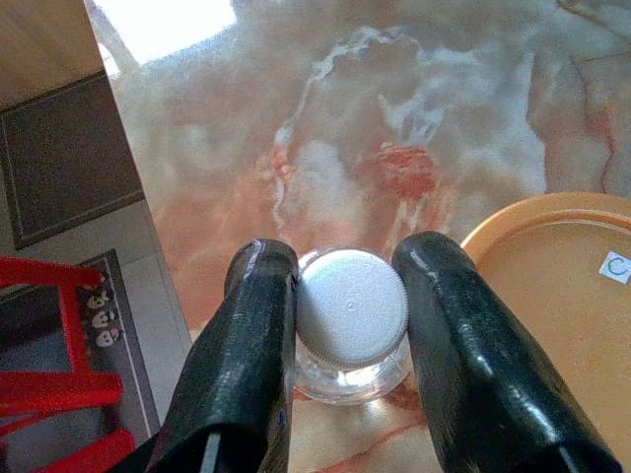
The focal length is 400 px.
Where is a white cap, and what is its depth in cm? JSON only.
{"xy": [351, 319], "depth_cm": 8.9}
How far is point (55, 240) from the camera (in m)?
1.088
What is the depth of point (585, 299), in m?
0.168
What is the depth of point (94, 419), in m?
0.942
